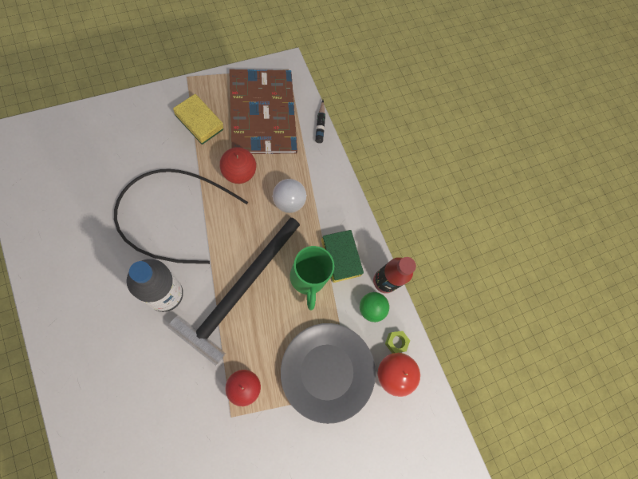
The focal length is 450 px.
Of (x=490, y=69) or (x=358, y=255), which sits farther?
(x=490, y=69)

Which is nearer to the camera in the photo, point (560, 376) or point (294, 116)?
point (294, 116)

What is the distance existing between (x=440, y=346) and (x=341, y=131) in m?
0.898

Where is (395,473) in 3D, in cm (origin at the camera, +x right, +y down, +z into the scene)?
(13.5, 41.6, 79.7)

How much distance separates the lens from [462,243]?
171.4cm

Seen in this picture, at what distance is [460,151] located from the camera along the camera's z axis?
6.009ft

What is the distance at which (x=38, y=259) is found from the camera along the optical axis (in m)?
0.817

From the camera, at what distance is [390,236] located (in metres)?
1.680

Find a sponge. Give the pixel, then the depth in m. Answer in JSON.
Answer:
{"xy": [198, 119], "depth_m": 0.910}

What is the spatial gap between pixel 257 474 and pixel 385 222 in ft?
3.603

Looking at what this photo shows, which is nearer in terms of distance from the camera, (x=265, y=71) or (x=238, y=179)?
(x=238, y=179)

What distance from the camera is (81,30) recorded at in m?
1.747

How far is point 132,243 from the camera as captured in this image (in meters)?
0.842

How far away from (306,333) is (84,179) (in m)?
0.523

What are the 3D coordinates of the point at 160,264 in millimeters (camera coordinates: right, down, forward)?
(-248, 39, 703)

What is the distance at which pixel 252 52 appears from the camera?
182.8cm

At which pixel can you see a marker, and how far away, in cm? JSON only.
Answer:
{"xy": [320, 124], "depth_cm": 95.9}

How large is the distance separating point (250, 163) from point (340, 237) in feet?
0.738

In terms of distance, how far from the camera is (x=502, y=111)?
1.918 metres

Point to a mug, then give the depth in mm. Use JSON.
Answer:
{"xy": [311, 271], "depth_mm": 875}
